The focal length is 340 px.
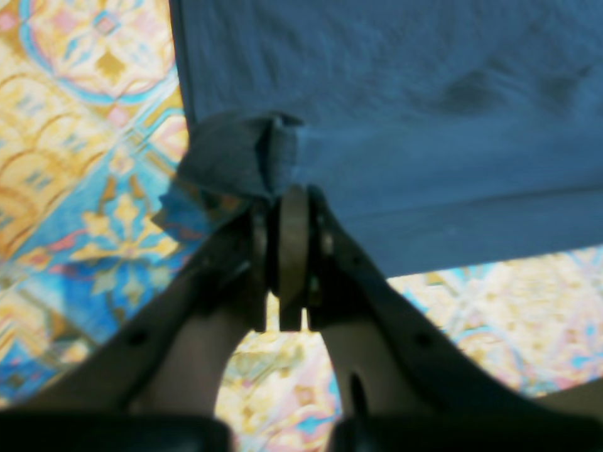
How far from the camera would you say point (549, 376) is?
0.29 metres

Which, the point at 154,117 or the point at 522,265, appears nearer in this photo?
the point at 154,117

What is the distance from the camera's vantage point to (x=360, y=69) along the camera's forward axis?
0.730 feet

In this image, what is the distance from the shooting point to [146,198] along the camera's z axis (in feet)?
0.64

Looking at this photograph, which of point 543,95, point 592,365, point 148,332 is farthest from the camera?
point 592,365

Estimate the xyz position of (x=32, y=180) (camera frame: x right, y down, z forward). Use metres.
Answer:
(-0.146, -0.025, 0.178)

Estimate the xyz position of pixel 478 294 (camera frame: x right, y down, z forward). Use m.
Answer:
(0.138, 0.054, 0.271)

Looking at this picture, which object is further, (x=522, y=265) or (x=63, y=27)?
(x=522, y=265)

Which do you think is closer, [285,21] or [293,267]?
[293,267]

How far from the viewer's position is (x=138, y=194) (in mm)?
195

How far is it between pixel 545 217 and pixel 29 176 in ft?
1.14

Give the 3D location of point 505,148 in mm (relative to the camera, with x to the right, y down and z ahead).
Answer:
(143, -54, 244)

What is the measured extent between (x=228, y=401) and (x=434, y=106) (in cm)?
23.5

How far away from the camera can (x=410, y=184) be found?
230 millimetres

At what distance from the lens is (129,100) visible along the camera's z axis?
0.19 m

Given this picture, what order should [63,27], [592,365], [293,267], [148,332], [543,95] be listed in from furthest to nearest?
1. [592,365]
2. [543,95]
3. [63,27]
4. [293,267]
5. [148,332]

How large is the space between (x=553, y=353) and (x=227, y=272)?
1.082 ft

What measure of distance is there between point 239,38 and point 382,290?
185mm

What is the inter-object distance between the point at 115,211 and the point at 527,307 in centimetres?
31.8

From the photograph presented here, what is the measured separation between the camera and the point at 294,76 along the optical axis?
0.21m

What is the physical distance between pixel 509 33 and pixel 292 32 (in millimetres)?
162

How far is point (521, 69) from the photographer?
25.3cm

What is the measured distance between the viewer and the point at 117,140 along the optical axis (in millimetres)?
191
